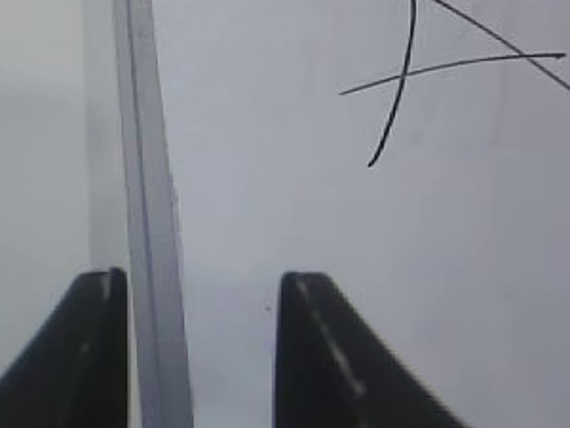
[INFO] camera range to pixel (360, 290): 13 inches
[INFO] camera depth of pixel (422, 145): 14 inches
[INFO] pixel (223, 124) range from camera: 14 inches
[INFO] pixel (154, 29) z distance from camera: 15 inches
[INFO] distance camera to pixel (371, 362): 4 inches
